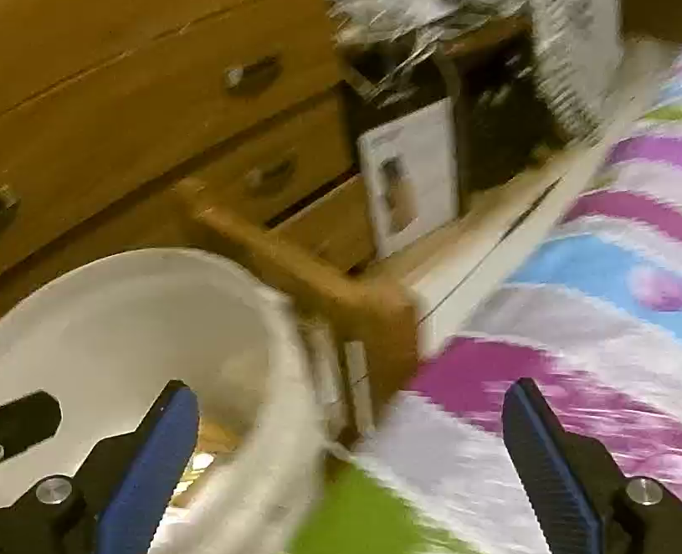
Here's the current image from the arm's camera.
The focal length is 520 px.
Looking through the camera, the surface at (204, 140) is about 72.8 centimetres away.
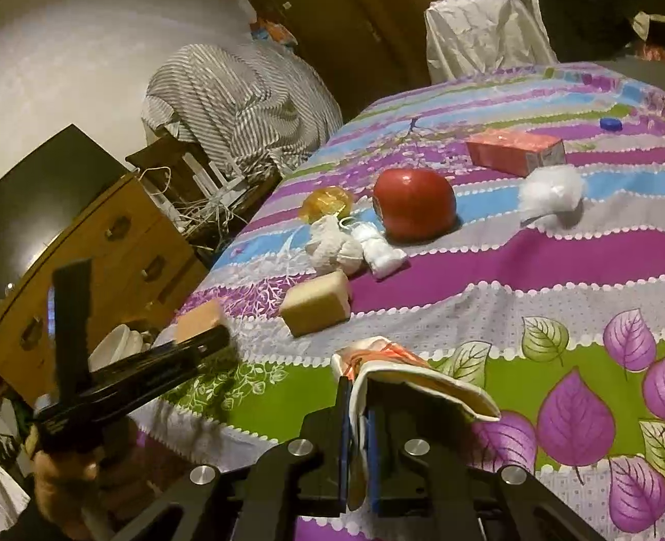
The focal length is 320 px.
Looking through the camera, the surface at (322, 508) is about 5.9 centimetres away.
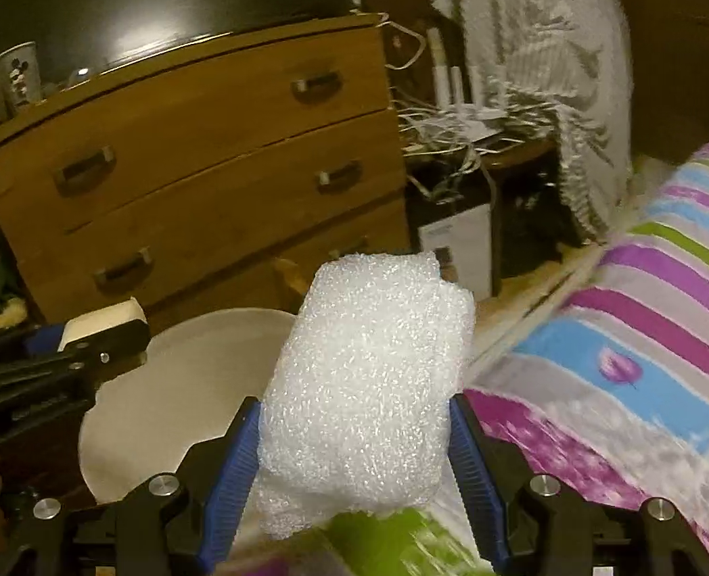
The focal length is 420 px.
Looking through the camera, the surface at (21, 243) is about 50.3 centimetres away.
